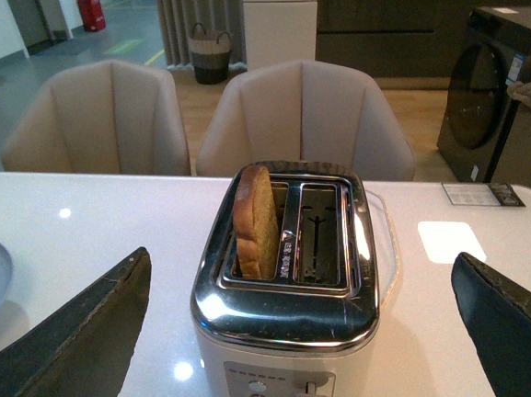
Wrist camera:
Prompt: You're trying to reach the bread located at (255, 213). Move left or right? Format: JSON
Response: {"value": "left"}

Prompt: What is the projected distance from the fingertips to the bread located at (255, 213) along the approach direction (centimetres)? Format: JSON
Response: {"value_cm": 18.6}

